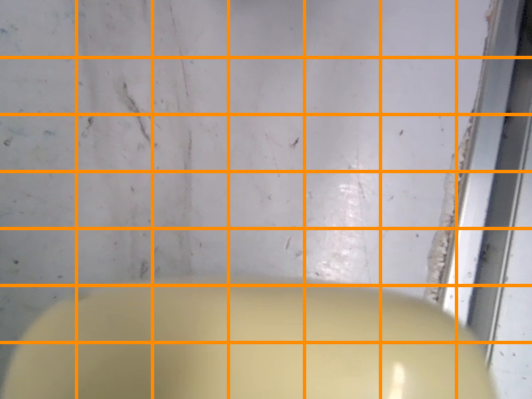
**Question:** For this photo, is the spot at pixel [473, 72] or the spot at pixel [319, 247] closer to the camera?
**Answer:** That's the spot at pixel [319, 247].

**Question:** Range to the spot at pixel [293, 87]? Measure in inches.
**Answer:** Looks like 5.1 in.

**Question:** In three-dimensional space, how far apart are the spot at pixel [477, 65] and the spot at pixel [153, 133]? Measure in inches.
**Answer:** Roughly 4.2 in.

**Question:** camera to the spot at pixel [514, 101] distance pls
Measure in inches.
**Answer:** The spot at pixel [514, 101] sits about 5.9 in away.

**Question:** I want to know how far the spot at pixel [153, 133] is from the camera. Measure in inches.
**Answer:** 4.6 in from the camera.

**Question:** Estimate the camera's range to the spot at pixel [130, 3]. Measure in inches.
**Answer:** Roughly 4.8 in.

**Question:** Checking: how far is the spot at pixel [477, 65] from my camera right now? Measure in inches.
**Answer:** Approximately 5.8 in.

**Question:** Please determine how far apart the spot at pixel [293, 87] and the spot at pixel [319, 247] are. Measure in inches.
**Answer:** About 1.8 in, straight-line.

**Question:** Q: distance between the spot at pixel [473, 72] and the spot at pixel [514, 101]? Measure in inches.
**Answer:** 0.7 in or so.

